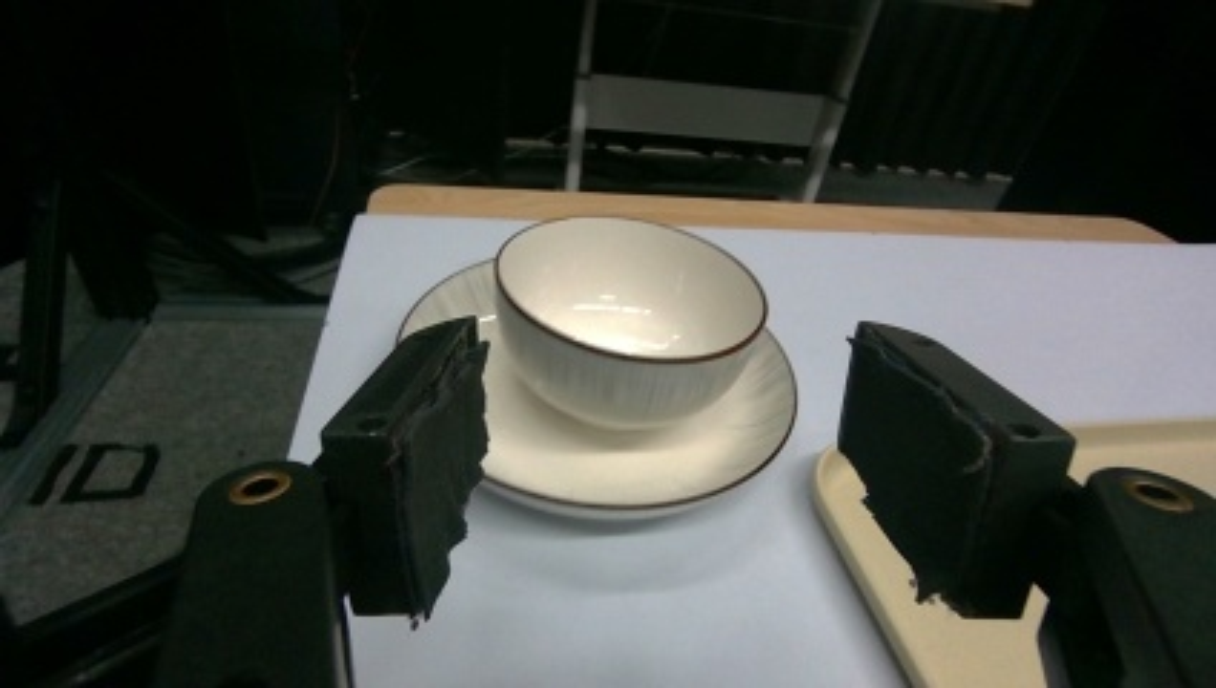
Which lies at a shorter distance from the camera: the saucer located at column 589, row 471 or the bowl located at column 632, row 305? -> Comparing how far the saucer located at column 589, row 471 and the bowl located at column 632, row 305 are from the camera, the nearer is the saucer.
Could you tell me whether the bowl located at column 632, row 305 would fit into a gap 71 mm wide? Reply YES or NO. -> NO.
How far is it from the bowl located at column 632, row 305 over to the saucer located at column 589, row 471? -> Measured point to point, the bowl located at column 632, row 305 and the saucer located at column 589, row 471 are 9.7 cm apart.
